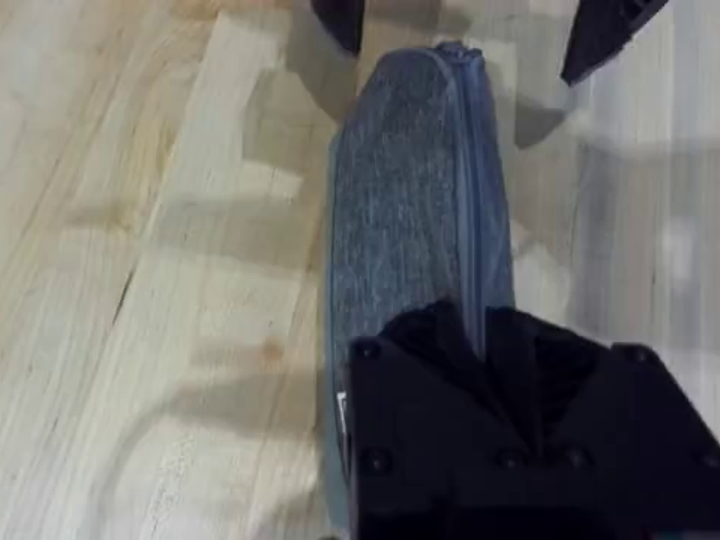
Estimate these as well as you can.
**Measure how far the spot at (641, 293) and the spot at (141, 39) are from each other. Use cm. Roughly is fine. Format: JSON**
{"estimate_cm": 33}

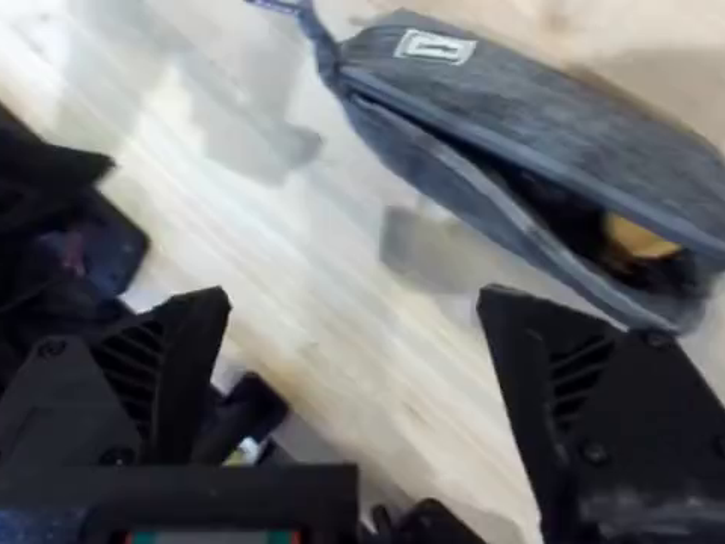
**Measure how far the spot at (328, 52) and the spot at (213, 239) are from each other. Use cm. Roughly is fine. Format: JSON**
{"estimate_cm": 20}

